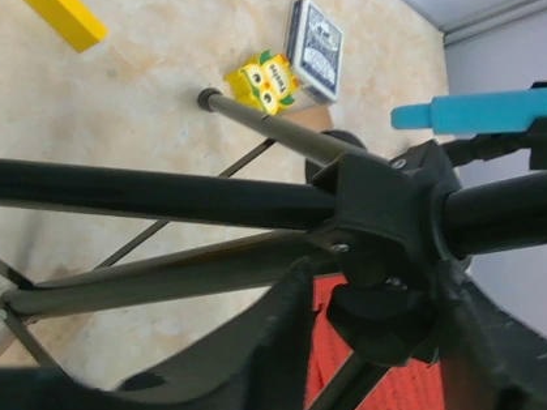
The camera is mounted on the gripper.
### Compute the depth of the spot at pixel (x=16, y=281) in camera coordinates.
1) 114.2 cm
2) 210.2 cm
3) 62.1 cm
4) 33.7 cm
4

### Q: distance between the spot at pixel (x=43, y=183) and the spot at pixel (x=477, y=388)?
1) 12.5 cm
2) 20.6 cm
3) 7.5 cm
1

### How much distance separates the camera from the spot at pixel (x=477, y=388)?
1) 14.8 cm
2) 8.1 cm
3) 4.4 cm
2

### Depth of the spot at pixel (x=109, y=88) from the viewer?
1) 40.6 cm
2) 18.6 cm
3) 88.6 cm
1

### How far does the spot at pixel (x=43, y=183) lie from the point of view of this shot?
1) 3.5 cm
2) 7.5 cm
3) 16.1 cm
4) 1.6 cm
3

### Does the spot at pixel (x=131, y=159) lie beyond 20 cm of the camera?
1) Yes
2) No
1

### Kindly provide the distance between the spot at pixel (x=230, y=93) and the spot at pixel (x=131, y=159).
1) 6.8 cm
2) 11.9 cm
2

